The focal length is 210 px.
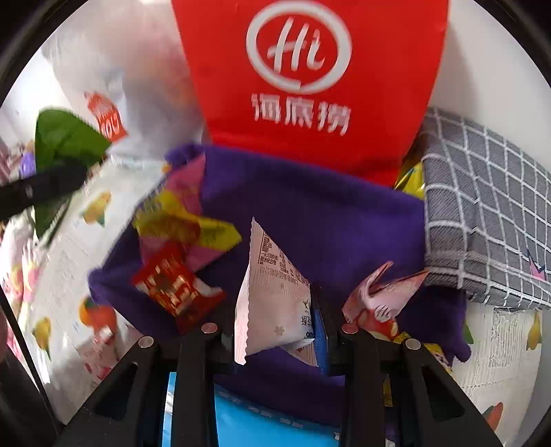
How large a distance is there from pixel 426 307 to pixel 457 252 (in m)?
0.056

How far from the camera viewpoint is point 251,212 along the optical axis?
0.725ft

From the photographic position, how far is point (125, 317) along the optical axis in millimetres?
138

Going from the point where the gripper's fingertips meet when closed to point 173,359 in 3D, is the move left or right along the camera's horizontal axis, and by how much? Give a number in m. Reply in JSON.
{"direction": "left", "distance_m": 0.042}

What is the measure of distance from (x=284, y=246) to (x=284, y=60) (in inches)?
6.65

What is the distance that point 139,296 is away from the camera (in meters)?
0.162

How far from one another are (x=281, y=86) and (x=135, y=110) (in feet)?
0.576

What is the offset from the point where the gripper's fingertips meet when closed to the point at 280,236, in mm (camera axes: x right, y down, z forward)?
(0, -35, 78)

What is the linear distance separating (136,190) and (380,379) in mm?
339

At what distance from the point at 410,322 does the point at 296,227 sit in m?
0.143

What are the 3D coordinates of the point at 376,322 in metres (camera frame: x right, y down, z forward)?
(0.058, 0.053, 0.110)

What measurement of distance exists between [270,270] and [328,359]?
4.2cm

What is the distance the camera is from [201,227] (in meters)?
0.170

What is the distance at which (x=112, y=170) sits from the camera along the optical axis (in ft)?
0.966

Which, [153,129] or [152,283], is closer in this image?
[152,283]

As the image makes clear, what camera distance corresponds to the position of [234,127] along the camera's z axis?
0.700ft

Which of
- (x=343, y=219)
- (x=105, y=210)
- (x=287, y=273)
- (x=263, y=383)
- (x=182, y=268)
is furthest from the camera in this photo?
(x=105, y=210)

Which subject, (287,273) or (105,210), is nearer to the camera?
(287,273)

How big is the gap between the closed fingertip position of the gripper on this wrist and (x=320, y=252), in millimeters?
77

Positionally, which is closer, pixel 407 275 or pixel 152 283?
pixel 152 283

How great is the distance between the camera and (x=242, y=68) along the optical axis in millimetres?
144

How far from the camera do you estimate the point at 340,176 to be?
0.202 meters

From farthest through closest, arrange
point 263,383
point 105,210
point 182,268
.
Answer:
1. point 105,210
2. point 182,268
3. point 263,383

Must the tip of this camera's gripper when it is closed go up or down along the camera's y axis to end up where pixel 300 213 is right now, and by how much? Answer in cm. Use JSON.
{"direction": "up", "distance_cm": 5.8}

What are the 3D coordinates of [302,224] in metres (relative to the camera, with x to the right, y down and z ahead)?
(0.022, -0.010, 0.211)

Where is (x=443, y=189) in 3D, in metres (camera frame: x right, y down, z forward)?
(0.156, -0.043, 0.156)

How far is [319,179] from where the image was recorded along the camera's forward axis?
0.210 metres
